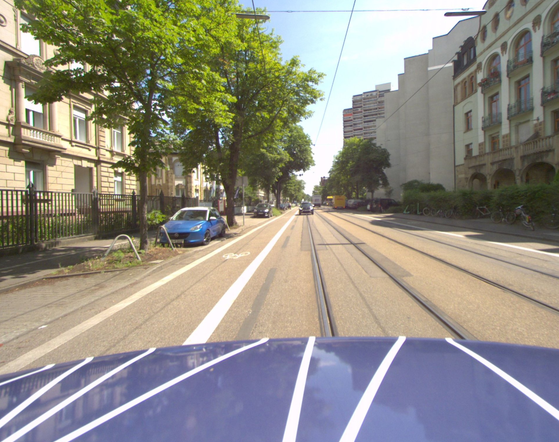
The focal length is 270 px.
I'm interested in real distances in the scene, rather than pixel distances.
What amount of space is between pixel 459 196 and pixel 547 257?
12.9 meters

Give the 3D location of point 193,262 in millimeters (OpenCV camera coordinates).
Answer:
(-2501, 1233, 8632)

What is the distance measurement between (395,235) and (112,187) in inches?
809

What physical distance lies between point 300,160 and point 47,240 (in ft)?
134

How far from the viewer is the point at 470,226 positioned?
13.9 m

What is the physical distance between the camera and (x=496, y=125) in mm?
20450

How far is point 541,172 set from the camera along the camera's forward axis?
16372 mm

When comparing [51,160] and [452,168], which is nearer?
[51,160]

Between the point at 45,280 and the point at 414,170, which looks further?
the point at 414,170

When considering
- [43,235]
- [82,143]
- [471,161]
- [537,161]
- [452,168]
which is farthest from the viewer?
[452,168]

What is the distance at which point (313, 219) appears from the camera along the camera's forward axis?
930 inches

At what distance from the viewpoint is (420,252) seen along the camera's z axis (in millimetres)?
7824

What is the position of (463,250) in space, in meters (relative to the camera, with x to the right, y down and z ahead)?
(5.84, 0.94, 7.78)

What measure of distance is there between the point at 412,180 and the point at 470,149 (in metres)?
13.3

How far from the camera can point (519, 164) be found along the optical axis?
54.3 ft

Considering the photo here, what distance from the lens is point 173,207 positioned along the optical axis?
18.8m

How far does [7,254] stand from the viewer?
354 inches

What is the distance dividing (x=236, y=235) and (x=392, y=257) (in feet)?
31.1

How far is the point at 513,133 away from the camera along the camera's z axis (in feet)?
61.7

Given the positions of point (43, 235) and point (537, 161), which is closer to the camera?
point (43, 235)

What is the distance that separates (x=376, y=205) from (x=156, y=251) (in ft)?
96.5

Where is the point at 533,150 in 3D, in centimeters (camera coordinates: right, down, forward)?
(1689, -463, 1530)

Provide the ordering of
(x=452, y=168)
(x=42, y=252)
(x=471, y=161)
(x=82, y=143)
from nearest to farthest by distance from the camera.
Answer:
(x=42, y=252), (x=82, y=143), (x=471, y=161), (x=452, y=168)
